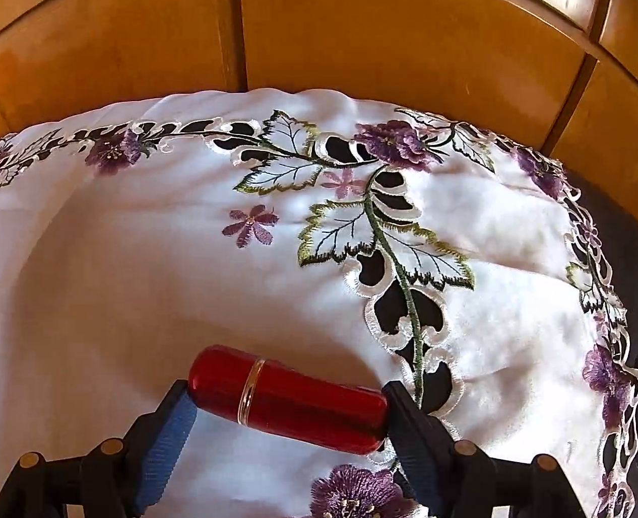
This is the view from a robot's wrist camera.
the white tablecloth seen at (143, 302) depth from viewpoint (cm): 12
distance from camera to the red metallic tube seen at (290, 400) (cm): 9
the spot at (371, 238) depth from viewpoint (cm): 16
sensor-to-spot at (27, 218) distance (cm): 15
